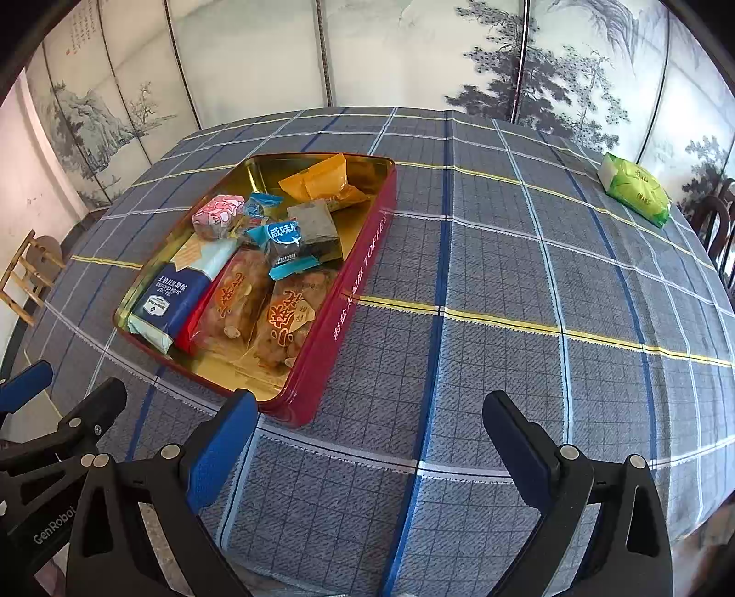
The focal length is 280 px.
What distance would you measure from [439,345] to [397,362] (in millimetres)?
31

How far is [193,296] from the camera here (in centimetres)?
19.1

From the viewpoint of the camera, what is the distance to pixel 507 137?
0.39 meters

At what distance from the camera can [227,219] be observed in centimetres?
21.2

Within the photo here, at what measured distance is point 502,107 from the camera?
51.3 cm

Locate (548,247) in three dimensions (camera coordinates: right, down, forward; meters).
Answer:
(0.178, -0.064, 0.235)

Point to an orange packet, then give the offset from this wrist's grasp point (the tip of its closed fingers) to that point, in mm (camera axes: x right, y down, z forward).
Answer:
[322, 182], offset (-45, -157, 113)

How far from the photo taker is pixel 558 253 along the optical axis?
0.756ft

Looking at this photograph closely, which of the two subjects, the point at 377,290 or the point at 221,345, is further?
the point at 377,290

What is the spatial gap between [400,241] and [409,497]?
0.656 ft

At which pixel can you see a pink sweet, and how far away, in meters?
(218, 216), 0.203 meters

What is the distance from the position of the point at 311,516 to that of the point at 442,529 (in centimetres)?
7.5

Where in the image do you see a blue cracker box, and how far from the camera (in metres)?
[170,299], 0.184 metres

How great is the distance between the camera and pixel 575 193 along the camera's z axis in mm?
294

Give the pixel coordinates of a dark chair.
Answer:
[717,230]

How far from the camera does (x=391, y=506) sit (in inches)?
5.20

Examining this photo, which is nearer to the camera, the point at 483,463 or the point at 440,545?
the point at 440,545

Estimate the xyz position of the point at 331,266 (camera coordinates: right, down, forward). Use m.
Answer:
(-0.030, -0.037, 0.229)

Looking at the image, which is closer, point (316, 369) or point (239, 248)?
point (316, 369)

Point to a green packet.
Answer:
[636,188]

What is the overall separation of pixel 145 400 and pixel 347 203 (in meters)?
0.26

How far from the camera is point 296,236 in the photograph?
195mm
